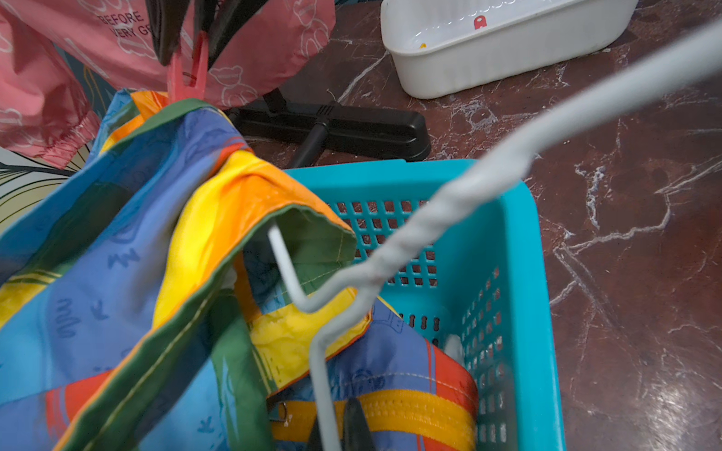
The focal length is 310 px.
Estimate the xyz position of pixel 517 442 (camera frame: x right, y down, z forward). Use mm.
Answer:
(53, 69, 106)

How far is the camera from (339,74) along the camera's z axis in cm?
46.6

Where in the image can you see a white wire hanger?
[399,242]

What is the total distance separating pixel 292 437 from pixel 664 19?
0.478 metres

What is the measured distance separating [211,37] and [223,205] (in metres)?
0.126

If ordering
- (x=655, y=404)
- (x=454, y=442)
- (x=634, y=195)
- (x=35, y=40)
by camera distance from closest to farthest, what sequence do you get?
1. (x=454, y=442)
2. (x=655, y=404)
3. (x=634, y=195)
4. (x=35, y=40)

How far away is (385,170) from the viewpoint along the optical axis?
0.186m

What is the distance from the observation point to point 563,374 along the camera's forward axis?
0.199 meters

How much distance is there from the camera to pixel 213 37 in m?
0.170

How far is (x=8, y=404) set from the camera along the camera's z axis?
80 millimetres

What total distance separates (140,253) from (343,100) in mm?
373

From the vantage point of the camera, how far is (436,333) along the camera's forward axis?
8.97 inches

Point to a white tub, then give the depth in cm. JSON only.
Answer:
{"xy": [509, 23], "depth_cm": 29.8}

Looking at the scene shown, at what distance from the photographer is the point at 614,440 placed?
0.177 m

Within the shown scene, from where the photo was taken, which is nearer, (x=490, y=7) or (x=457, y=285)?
(x=457, y=285)

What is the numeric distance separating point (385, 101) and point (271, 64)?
0.145m

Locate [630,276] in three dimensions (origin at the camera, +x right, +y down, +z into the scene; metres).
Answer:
(0.179, 0.032, 0.219)

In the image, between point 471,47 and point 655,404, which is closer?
point 655,404

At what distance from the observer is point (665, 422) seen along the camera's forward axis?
0.176m
